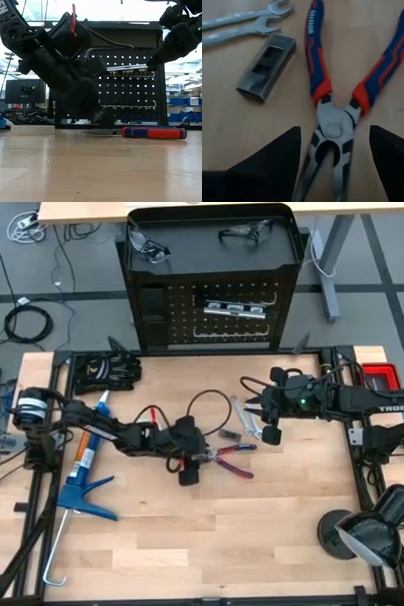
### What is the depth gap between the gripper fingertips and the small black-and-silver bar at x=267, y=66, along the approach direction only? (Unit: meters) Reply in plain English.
Something like 0.055 m.

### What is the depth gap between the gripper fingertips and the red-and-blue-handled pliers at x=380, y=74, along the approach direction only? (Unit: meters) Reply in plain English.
Something like 0.035 m.

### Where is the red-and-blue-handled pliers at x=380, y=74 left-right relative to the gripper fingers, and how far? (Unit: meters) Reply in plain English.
Just about 0.036 m right.

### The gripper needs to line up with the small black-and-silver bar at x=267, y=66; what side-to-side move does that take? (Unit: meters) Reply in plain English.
Probably 0.052 m left.

